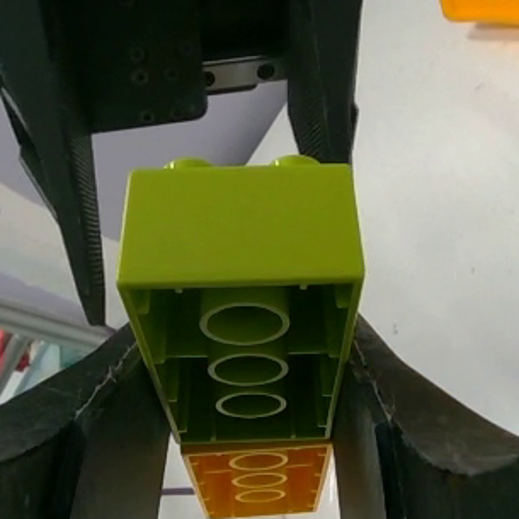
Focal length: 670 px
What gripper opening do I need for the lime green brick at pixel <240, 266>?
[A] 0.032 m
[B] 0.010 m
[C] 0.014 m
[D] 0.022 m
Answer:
[A]
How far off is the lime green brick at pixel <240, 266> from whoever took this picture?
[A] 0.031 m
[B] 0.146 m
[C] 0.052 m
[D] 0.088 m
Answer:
[D]
